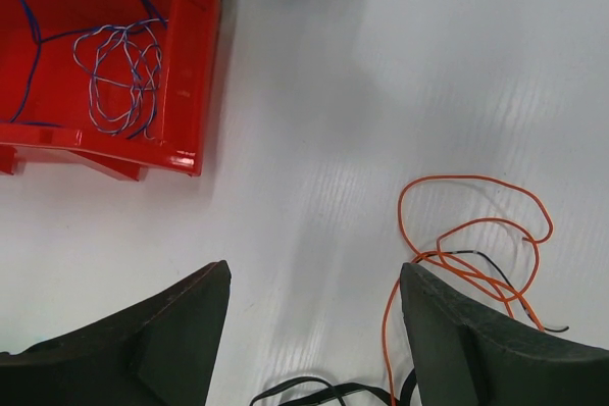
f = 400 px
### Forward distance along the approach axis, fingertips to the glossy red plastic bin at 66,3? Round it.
Still 18 centimetres.

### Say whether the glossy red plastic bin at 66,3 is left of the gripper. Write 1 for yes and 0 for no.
1

